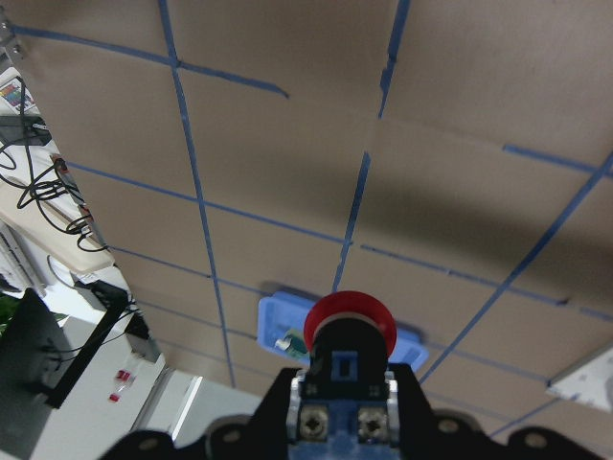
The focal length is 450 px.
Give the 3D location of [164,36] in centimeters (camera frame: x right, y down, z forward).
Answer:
(-15.6, -20.9, 48.2)

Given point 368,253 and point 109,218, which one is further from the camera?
point 109,218

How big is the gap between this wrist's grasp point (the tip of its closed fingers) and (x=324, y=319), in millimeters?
32

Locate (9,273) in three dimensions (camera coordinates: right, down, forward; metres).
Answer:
(-0.911, 0.132, 1.349)

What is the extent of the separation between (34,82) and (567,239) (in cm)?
72.1

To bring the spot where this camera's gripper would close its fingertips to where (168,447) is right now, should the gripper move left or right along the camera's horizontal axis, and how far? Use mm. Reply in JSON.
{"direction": "left", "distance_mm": 45}

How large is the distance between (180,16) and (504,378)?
2.776 ft

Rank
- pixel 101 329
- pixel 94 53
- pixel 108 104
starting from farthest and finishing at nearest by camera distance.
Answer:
1. pixel 101 329
2. pixel 108 104
3. pixel 94 53

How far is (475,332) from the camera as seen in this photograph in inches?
30.53

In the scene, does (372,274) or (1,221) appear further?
(1,221)

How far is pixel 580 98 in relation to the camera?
1.339 feet

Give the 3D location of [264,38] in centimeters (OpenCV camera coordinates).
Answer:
(-4.4, -19.3, 45.1)

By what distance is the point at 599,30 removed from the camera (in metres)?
0.360

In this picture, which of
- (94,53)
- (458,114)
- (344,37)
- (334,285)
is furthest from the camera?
(334,285)

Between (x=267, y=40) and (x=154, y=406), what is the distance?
128.3cm

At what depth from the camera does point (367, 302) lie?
0.187 meters

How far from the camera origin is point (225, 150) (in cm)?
59.5

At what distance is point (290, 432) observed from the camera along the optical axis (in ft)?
0.373

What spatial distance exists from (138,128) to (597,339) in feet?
2.472

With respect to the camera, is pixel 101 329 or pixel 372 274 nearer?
pixel 372 274

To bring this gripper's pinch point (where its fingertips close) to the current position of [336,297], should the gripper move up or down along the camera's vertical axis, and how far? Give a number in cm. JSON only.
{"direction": "up", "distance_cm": 2.9}

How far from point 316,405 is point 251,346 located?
1.055 metres

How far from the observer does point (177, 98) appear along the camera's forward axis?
0.546m

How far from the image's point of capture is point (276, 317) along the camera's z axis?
3.129 ft

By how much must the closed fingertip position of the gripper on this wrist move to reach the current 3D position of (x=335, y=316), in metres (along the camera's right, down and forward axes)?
(-0.001, -0.023, 0.020)

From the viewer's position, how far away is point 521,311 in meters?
0.692

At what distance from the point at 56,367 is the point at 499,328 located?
1.163 m
